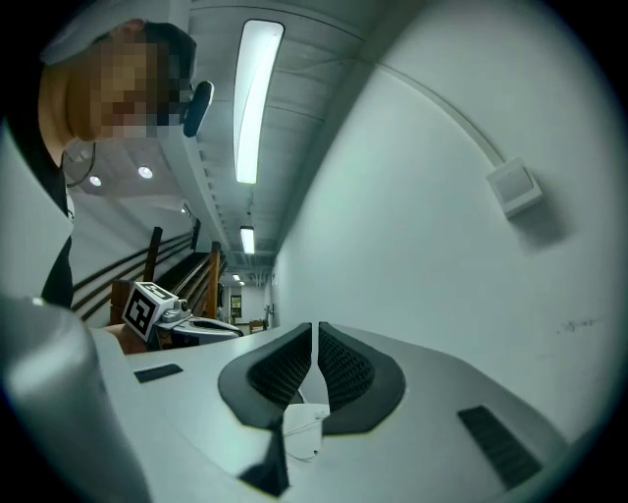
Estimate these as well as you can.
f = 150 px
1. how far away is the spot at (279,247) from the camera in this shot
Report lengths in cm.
About 286.3 cm.
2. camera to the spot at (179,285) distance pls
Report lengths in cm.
About 121.6 cm.
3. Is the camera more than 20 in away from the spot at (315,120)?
Yep.
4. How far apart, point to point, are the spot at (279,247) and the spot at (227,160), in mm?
About 1811 mm.
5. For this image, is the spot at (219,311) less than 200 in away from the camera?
Yep.
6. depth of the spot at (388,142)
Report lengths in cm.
About 45.5 cm.
